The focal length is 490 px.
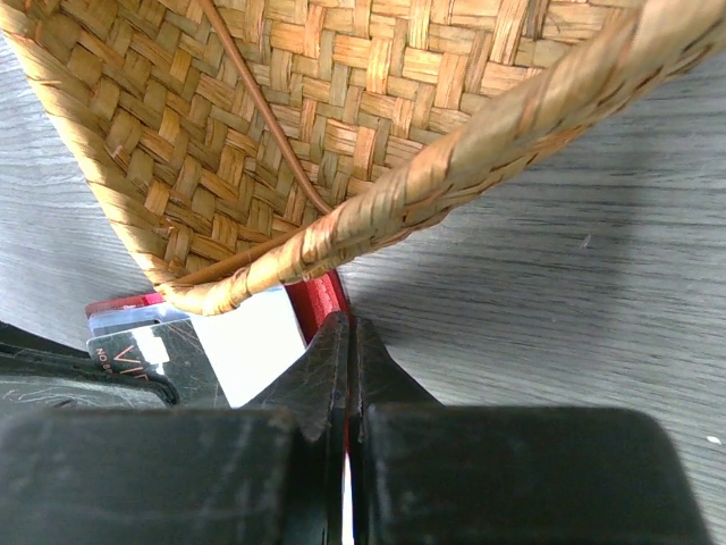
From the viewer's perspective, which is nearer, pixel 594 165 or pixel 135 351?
pixel 594 165

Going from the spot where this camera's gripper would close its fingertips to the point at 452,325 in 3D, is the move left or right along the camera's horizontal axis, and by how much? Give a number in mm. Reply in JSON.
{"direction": "right", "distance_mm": 28}

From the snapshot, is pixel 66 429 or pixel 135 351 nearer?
pixel 66 429

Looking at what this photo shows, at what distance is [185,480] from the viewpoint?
0.031 meters

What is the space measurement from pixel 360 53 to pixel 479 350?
0.268 ft

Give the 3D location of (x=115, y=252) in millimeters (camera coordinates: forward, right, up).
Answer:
(220, -112, 9)

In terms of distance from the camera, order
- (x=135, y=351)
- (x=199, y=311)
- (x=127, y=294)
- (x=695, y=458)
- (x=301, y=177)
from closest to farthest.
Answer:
1. (x=199, y=311)
2. (x=695, y=458)
3. (x=301, y=177)
4. (x=135, y=351)
5. (x=127, y=294)

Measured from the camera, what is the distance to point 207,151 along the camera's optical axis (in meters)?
0.122

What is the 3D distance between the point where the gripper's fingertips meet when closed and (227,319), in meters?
0.051

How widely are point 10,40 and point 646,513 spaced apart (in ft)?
0.395

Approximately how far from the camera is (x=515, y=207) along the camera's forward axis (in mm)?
113

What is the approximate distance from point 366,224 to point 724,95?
72 mm

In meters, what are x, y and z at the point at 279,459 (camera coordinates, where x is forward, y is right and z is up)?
(0.035, -0.006, -0.014)

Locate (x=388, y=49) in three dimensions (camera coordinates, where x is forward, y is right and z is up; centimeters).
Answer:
(11.5, 0.6, 5.2)

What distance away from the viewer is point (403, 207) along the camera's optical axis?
59 mm

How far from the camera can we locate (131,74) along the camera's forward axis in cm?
11.3

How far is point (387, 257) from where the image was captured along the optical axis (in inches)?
5.43

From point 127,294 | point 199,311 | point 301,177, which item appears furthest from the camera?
point 127,294

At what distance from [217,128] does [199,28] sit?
0.032m

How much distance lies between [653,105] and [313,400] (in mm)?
83

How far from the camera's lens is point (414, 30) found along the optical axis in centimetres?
11.0

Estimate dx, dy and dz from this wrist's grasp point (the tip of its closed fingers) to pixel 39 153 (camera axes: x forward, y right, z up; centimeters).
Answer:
(7.9, -14.9, 7.3)

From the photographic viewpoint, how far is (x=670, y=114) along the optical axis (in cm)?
9.1

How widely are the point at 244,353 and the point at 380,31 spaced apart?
116mm

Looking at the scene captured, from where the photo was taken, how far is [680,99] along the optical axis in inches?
3.54

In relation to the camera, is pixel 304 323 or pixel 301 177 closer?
pixel 301 177

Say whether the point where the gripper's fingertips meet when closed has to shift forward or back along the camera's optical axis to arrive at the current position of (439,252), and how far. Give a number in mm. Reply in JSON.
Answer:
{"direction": "back", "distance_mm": 21}
